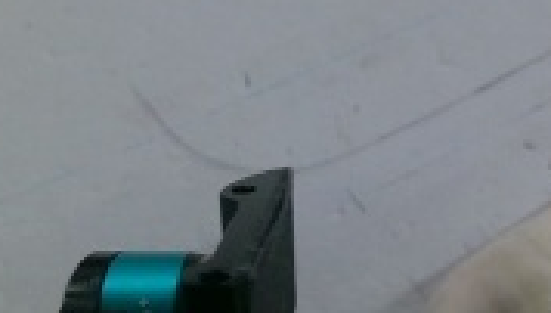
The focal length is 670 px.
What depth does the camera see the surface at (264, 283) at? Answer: 7.8 centimeters
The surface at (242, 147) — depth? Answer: 14.5 centimeters
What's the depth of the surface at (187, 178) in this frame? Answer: 13.9 centimeters
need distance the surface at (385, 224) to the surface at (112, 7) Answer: 8.4 centimeters
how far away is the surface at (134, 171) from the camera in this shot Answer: 14.0 centimeters
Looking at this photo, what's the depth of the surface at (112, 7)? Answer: 16.8 centimeters
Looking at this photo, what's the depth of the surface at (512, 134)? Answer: 15.1 centimeters
